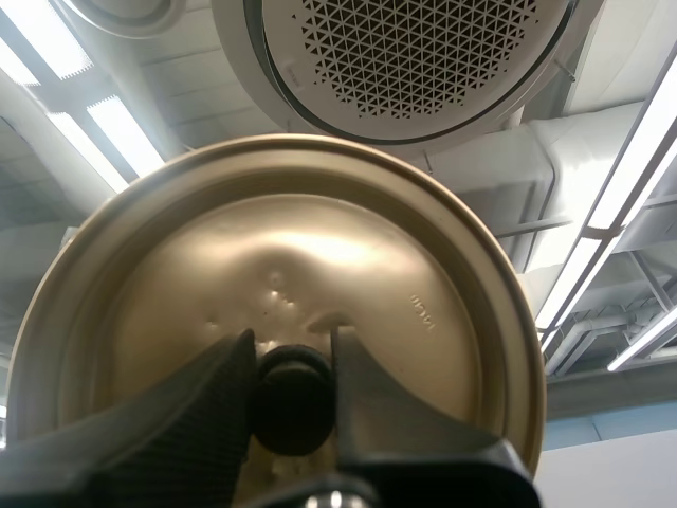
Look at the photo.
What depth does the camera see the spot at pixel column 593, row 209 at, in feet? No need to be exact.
6 feet
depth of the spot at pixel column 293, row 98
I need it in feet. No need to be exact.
4 feet
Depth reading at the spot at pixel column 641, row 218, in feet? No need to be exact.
7 feet
